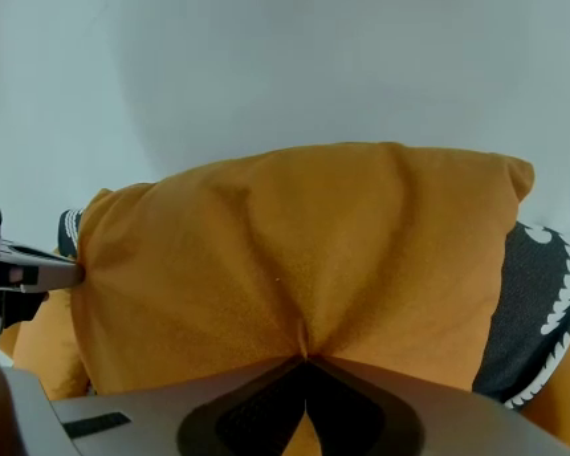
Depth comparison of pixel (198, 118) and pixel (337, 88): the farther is pixel (198, 118).
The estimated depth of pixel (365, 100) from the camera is 17.9 cm.
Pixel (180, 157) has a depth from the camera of 30.1 cm.
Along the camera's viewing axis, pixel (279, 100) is 21.0 cm out.
